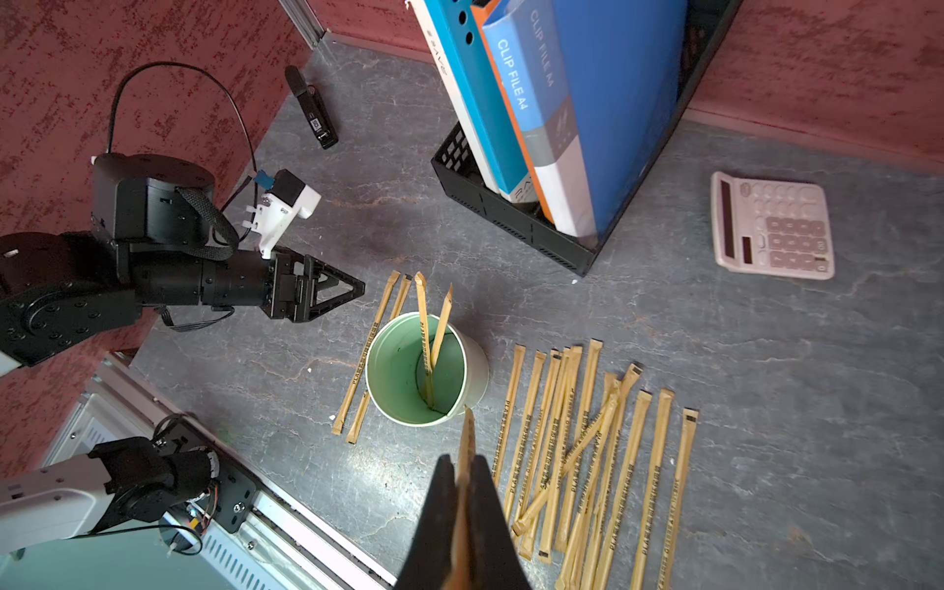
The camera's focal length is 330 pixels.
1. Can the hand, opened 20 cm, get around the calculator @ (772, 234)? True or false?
True.
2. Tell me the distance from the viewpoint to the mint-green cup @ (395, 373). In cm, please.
39.8 cm.
